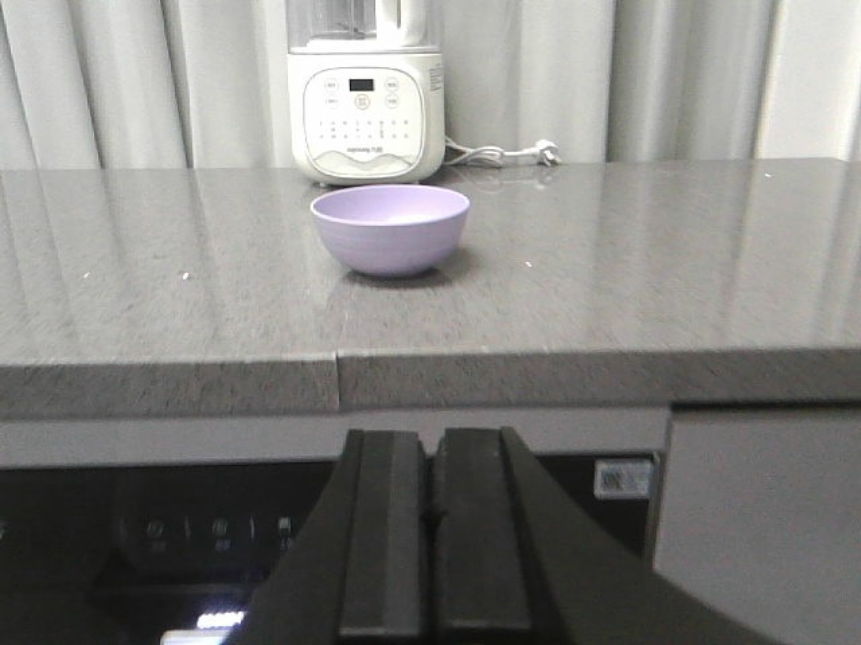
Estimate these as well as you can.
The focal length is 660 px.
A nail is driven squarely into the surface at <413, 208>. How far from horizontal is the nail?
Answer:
32 deg.
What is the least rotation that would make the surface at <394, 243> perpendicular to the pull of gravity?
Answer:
72 deg.
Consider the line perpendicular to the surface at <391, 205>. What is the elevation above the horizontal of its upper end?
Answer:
31 deg.
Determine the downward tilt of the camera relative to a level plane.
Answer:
25 deg.
